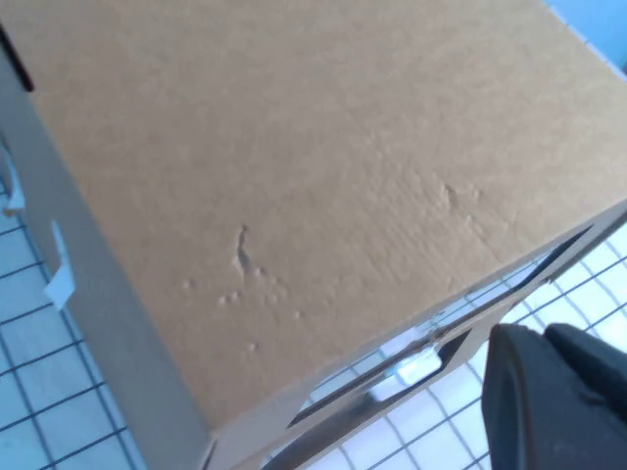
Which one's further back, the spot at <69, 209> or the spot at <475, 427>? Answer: the spot at <475, 427>
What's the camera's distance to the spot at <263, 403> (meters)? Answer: about 0.196 metres
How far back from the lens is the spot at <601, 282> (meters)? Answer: about 0.610 metres
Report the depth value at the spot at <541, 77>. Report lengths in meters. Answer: about 0.296 metres
